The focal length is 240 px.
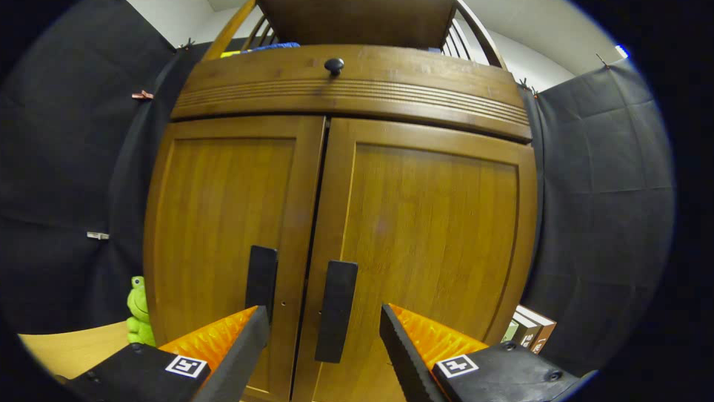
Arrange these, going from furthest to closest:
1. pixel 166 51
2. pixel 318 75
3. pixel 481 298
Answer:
pixel 166 51 → pixel 318 75 → pixel 481 298

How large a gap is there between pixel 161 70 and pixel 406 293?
1.410 m

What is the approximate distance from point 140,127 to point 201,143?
32.52 inches

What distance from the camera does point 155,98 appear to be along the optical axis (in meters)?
0.696

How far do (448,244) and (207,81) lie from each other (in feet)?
1.492

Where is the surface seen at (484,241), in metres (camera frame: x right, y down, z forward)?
(0.149, 0.052, 0.246)

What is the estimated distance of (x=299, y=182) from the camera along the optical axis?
26.8 centimetres

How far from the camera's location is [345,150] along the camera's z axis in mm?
268

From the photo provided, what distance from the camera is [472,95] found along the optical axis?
0.275 meters

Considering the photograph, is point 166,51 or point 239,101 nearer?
point 239,101

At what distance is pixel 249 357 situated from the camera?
0.091 metres

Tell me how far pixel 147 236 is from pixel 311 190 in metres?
0.278

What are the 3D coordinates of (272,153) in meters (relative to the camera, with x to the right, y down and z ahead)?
(-0.102, -0.067, 0.274)

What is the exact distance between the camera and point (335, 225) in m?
0.257

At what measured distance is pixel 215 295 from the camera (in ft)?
0.832

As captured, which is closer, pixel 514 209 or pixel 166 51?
pixel 514 209

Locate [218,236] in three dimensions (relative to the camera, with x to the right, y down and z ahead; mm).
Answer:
(-175, 53, 262)

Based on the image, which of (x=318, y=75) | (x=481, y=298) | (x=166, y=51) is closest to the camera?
(x=481, y=298)

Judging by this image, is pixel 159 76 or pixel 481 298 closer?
pixel 481 298

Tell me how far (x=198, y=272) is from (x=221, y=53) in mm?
511

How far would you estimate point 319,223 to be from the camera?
0.259 meters

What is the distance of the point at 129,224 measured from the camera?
61.6 centimetres

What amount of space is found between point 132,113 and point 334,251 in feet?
3.611
